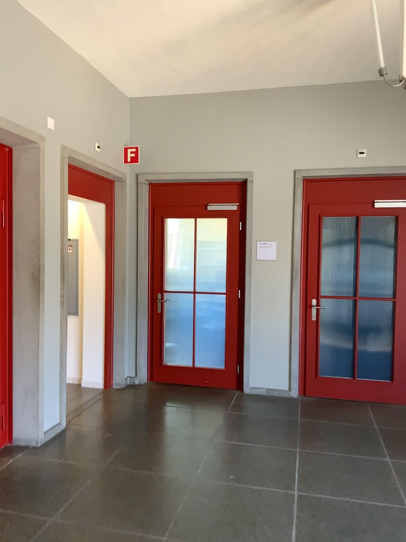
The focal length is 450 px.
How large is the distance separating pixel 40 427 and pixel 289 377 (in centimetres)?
262

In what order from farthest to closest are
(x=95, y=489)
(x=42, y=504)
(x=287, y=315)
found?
(x=287, y=315) → (x=95, y=489) → (x=42, y=504)

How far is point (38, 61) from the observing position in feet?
11.5

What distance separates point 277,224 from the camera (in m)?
4.96

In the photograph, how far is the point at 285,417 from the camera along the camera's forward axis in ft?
14.1

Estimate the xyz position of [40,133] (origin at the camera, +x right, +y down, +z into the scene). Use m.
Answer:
(-1.27, -1.03, 3.52)

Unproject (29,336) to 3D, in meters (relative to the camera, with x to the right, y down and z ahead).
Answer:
(-1.40, 0.58, 3.65)

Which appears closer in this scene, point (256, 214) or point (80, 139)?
point (80, 139)

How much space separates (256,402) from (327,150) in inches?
110

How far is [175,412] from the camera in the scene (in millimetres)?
4359

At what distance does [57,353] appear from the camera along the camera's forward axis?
12.6 feet

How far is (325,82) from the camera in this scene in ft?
15.4

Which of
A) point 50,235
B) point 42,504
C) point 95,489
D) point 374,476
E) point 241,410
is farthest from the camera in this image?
point 241,410

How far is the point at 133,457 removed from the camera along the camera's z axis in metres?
3.39

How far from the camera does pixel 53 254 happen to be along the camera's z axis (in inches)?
149

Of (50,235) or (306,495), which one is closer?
(306,495)

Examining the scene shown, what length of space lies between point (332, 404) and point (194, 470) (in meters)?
2.04

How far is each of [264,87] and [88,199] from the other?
2250mm

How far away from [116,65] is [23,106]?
1318mm

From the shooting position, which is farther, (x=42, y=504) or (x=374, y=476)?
(x=374, y=476)

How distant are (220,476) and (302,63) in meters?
3.58

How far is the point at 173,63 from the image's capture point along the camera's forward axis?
420 centimetres

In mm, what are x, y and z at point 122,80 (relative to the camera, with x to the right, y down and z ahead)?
(-837, -1941, 4723)
